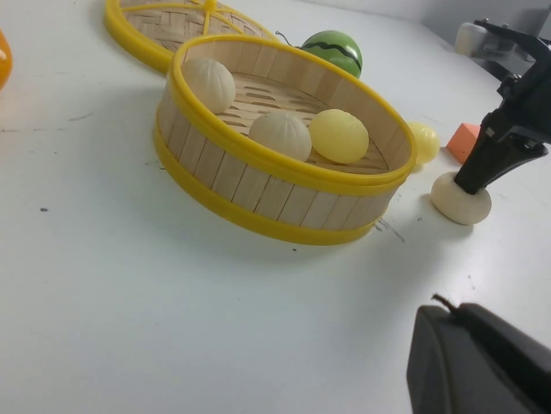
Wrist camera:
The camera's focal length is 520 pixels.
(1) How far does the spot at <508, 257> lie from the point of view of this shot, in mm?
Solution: 502 mm
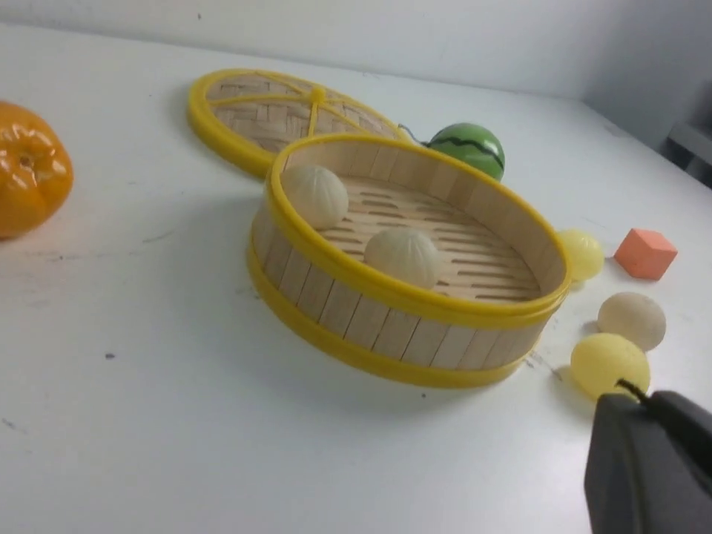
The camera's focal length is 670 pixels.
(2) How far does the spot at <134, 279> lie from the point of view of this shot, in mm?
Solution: 404 mm
